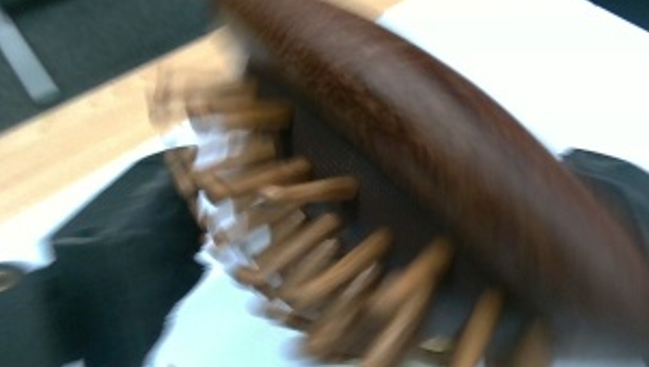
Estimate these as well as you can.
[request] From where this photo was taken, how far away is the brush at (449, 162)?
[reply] Approx. 2.4 inches.
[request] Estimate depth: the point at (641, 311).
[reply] Approx. 2.3 inches.
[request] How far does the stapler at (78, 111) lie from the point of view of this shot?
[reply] Not in frame.
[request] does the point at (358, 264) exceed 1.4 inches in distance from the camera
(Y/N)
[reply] Y.
